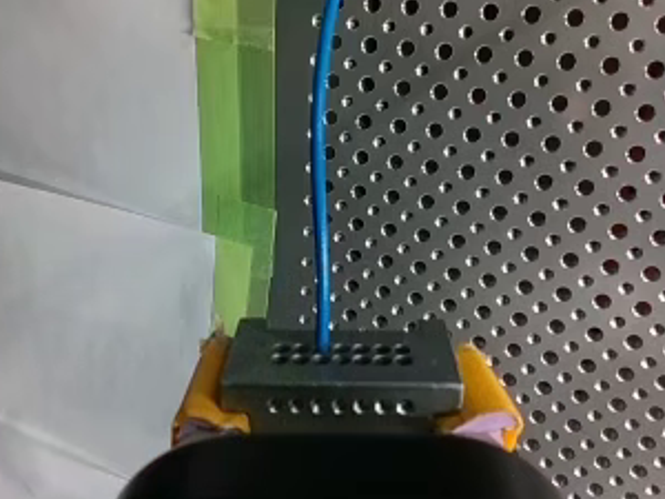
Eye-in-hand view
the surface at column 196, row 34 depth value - 39.2 cm
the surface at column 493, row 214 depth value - 36.8 cm
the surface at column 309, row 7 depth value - 36.4 cm
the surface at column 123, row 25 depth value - 40.9 cm
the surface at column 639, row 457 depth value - 38.3 cm
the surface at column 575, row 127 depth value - 34.1 cm
